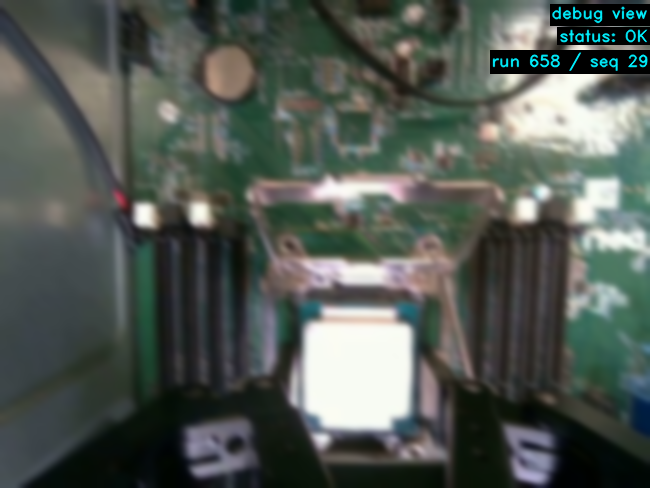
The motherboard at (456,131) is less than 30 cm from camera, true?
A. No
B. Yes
B
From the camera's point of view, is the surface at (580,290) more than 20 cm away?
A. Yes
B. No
B
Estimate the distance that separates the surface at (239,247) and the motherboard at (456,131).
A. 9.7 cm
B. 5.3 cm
A
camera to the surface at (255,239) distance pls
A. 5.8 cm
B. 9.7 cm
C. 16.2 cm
C
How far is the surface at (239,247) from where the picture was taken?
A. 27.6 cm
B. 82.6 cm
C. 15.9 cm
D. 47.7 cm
C
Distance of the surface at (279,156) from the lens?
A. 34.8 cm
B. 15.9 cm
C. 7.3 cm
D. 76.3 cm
B
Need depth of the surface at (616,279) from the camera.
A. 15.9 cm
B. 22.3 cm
A
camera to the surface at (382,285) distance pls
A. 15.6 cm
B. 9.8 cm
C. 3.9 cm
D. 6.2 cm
A
